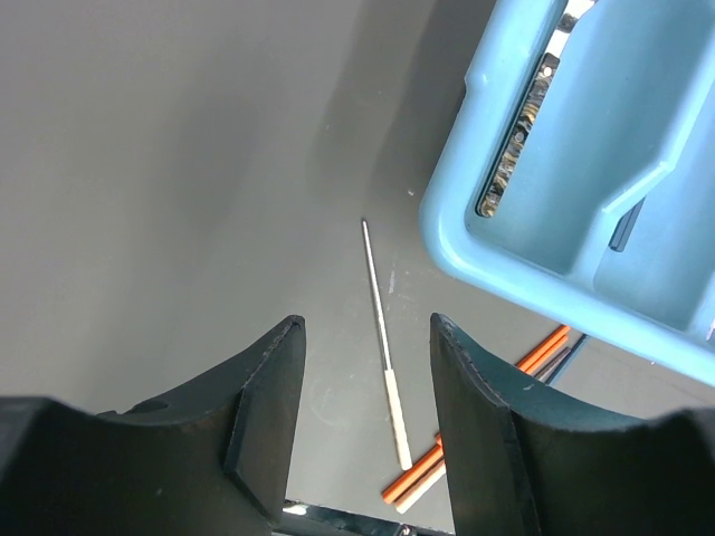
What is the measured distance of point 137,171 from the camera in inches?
9.32

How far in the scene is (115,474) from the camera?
4.6cm

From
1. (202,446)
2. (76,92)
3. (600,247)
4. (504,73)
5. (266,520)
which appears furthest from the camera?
(600,247)

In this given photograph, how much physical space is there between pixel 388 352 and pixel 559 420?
24.2cm

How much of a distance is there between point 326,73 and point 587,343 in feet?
0.948

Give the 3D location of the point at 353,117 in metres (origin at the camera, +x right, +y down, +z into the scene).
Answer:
(-0.006, -0.092, 0.266)

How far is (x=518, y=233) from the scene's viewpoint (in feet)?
1.018

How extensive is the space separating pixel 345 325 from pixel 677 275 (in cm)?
28.5

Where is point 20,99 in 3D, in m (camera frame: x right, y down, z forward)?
(-0.171, -0.084, 0.216)

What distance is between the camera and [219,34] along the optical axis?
0.236m

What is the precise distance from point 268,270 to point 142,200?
0.080 m

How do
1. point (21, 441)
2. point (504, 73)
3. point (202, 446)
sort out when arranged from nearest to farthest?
point (21, 441), point (202, 446), point (504, 73)

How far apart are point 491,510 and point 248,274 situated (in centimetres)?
21.4

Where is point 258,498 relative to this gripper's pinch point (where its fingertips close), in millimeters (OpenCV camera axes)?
(-22, 28, -60)

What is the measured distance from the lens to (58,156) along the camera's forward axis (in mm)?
225

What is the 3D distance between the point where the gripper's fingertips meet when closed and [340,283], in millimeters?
135

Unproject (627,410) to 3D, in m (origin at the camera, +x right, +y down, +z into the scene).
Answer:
(0.235, 0.126, 0.384)

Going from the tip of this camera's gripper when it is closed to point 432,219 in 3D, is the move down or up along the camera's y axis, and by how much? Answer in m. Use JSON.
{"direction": "up", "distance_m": 0.041}

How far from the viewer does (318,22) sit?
0.250 metres

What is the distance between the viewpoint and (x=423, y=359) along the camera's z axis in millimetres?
312

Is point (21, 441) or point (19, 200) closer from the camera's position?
point (21, 441)

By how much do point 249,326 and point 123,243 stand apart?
0.086 m

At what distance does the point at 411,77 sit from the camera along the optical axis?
0.272m

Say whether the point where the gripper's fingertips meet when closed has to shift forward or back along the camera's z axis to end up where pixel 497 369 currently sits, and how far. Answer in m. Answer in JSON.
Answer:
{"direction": "back", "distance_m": 0.053}

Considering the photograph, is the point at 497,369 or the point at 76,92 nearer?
the point at 497,369

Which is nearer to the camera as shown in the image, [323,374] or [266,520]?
[266,520]

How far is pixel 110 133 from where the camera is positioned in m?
0.229
